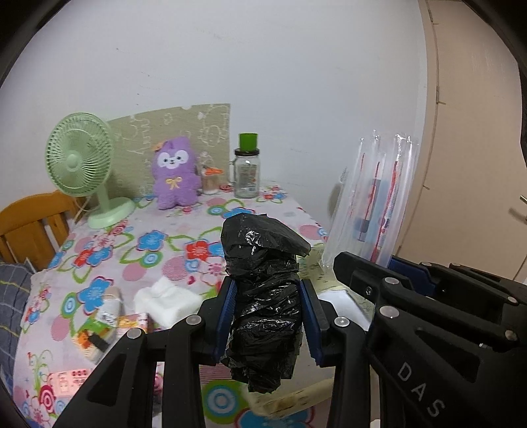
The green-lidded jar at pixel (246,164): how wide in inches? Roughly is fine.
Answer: 3 inches
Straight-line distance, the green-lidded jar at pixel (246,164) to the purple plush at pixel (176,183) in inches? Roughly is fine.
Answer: 8 inches
